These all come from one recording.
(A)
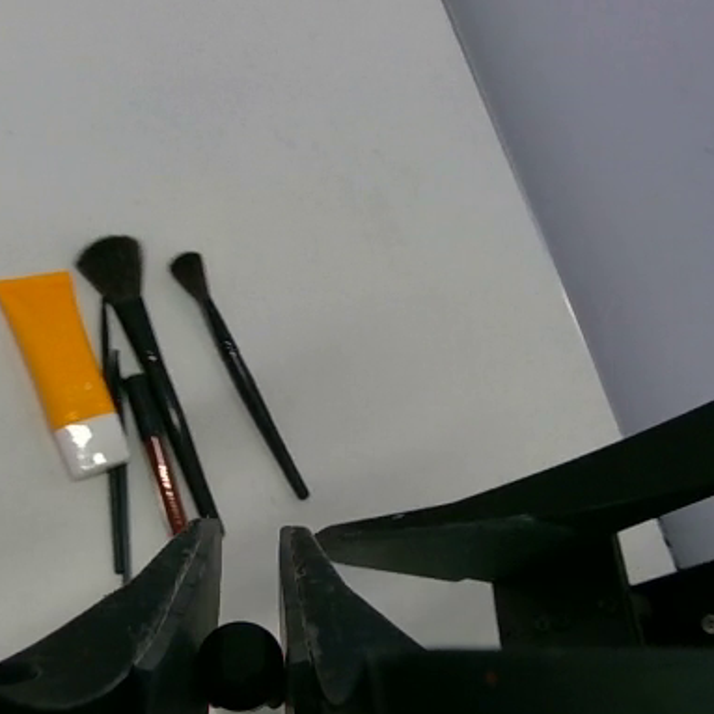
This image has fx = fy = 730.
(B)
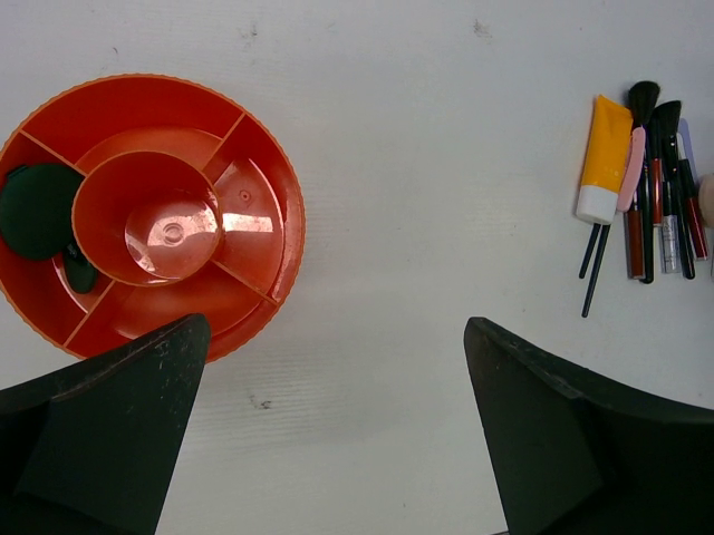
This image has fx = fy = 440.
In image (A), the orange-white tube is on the left.
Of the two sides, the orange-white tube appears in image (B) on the right.
